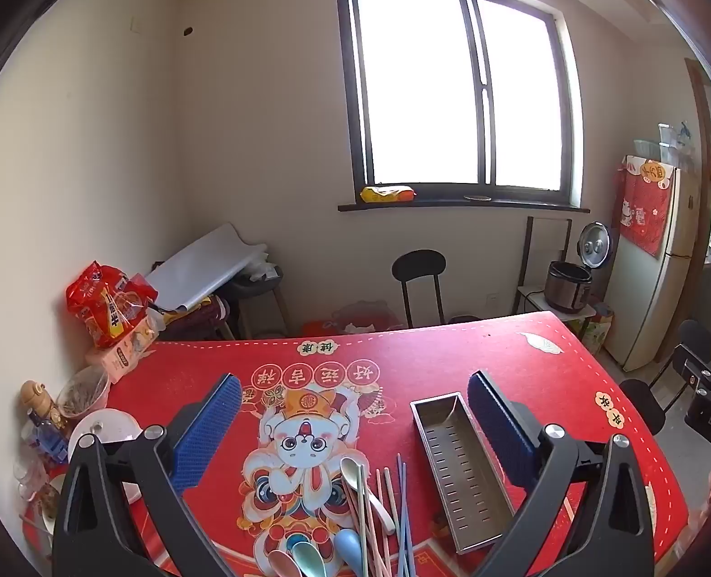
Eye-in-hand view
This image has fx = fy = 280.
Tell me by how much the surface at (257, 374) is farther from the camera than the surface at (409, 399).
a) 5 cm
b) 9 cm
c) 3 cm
b
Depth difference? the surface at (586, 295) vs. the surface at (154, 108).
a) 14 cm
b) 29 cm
b
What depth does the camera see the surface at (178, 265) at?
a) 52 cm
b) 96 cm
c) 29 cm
b
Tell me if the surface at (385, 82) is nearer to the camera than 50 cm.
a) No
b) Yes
a
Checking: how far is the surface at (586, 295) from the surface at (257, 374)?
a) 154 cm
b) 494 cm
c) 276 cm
a
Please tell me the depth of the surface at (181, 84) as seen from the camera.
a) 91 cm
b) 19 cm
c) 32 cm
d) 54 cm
a
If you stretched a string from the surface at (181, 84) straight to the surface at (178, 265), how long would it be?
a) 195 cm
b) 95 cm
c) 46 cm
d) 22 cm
b
